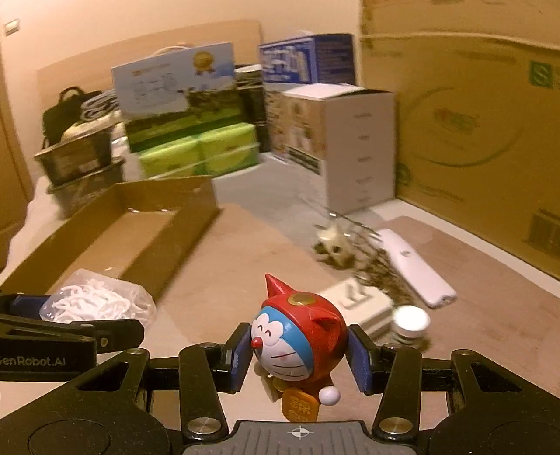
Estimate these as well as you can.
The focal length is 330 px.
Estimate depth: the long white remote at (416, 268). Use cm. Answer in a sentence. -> The long white remote at (416, 268) is at a depth of 34.7 cm.
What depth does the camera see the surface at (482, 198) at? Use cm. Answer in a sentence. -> The surface at (482, 198) appears at a camera distance of 37.5 cm.
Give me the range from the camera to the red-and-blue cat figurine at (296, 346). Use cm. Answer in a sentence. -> The estimated depth of the red-and-blue cat figurine at (296, 346) from the camera is 11.4 cm.
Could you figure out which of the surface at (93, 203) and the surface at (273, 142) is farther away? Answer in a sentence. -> In terms of distance to the camera, between the surface at (93, 203) and the surface at (273, 142) the larger belongs to the surface at (273, 142).
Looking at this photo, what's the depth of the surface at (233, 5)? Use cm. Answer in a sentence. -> Along the camera's viewing axis, the surface at (233, 5) is 162.2 cm out.
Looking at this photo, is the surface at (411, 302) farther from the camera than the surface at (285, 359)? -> yes
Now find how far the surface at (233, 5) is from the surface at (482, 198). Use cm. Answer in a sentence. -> Between the surface at (482, 198) and the surface at (233, 5), the distance is 188.2 cm.
